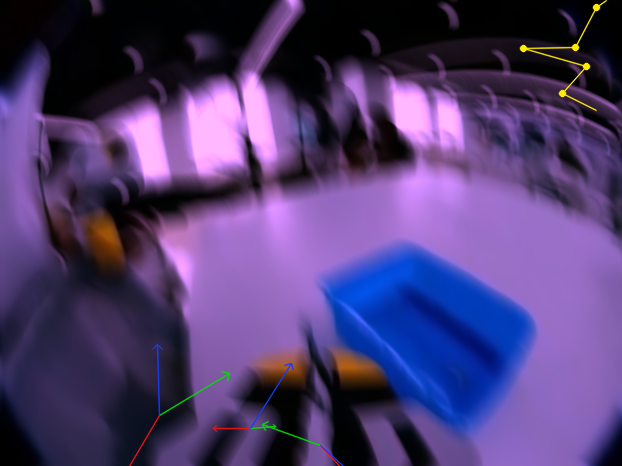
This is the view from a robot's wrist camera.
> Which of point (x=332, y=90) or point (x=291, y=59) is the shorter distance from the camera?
point (x=291, y=59)
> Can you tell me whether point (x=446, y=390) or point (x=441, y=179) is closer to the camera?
point (x=446, y=390)
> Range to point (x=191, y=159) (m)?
3.54
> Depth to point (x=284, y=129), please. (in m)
3.97
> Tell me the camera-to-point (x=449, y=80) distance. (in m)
3.26
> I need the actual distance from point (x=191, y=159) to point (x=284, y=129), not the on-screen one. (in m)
1.86
